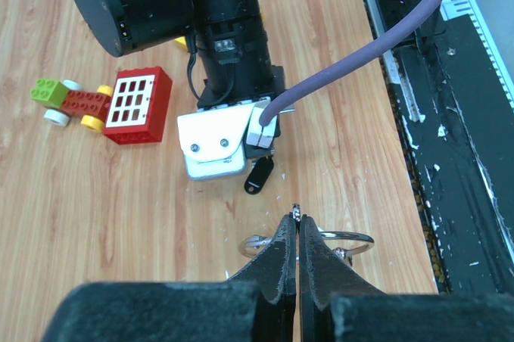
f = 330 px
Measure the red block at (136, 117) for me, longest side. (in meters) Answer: roughly 0.102 m
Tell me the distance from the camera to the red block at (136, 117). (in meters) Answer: roughly 0.405 m
